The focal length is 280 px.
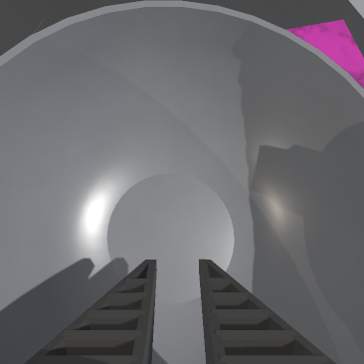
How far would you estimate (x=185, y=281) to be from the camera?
14.3 cm

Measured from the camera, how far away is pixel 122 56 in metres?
0.12

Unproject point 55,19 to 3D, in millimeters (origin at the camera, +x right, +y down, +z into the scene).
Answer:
(-80, -102, 175)

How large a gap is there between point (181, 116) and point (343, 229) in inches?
3.68

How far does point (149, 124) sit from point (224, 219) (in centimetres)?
6.5

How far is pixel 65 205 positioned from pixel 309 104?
0.12 m

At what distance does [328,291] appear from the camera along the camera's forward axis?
0.13 metres

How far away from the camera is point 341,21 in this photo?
0.703ft

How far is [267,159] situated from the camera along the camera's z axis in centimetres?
15.0

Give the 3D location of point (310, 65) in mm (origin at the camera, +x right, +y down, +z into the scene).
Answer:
(52, -48, 117)

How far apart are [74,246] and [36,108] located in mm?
65

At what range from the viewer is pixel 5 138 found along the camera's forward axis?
105 mm

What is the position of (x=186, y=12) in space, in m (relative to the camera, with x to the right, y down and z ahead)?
(0.002, -0.066, 0.110)

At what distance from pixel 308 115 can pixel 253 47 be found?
0.131ft

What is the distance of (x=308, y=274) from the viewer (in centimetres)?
13.5

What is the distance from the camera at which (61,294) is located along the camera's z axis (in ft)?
0.40

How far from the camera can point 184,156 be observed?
0.16m
